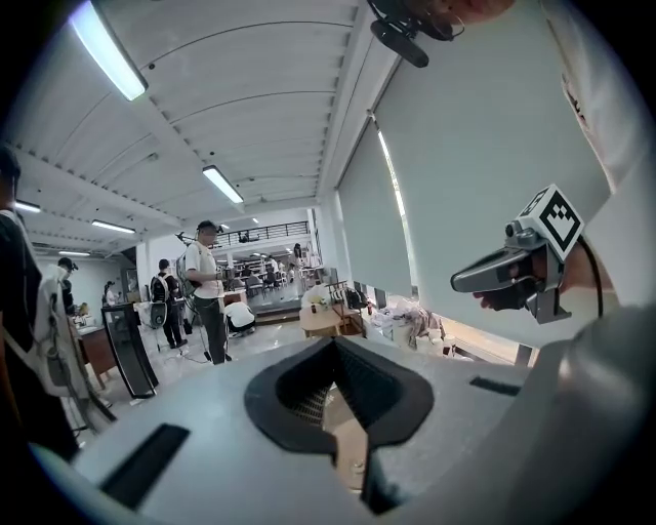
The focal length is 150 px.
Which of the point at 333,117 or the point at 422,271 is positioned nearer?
the point at 422,271

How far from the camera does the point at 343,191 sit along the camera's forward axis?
2.550 metres

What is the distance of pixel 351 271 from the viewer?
9.332 ft

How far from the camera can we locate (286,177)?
9.017 ft

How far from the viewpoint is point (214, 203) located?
119.73 inches

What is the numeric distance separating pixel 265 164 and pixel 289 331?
2976 mm

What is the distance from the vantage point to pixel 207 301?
51.73 inches

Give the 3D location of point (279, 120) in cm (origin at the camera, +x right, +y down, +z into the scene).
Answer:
(-58.2, -164.4, 139.9)

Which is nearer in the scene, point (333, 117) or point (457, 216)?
point (457, 216)

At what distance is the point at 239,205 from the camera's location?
3.248m

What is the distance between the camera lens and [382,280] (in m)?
1.714

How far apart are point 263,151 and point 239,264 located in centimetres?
370.9

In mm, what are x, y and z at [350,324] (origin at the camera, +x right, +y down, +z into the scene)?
(359, 1094, 2475)

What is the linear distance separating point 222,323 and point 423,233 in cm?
209.4

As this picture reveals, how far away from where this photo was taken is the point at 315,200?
387.6 cm

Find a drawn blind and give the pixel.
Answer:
[462, 154]

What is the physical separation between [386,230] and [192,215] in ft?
15.420

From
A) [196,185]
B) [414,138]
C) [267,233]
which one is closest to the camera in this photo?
[414,138]
